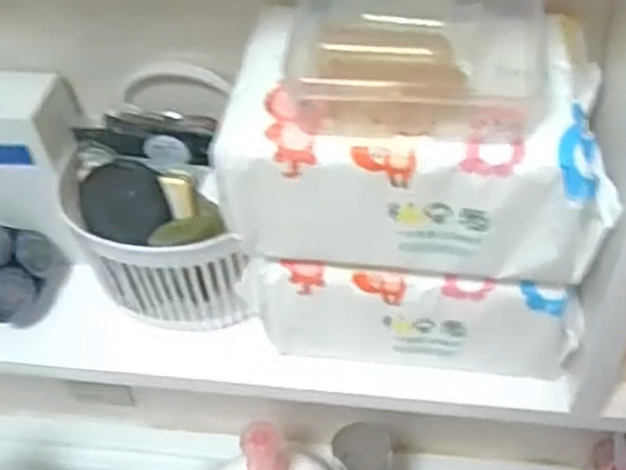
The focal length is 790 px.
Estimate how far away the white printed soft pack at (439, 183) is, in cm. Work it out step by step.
Opposite edges: (204, 182), (619, 193)
Real size ≈ 18.3 cm
Size in pixels = sqrt((619 - 204)^2 + (193 - 182)^2) = 415 px
Depth = focal length * real size / size in pixels = 790 * 18.3 / 415 = 34.8 cm
